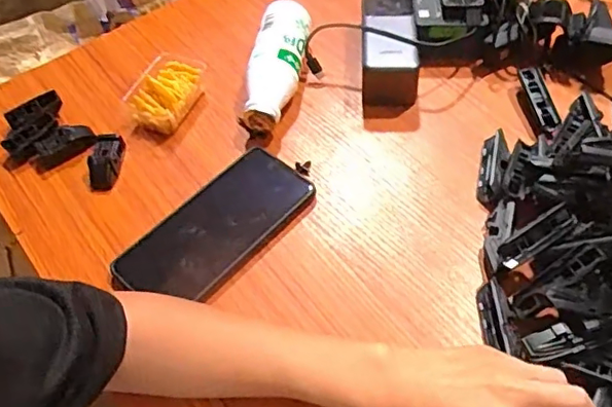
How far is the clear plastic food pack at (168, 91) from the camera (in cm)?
54.5
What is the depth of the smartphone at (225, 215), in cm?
46.9
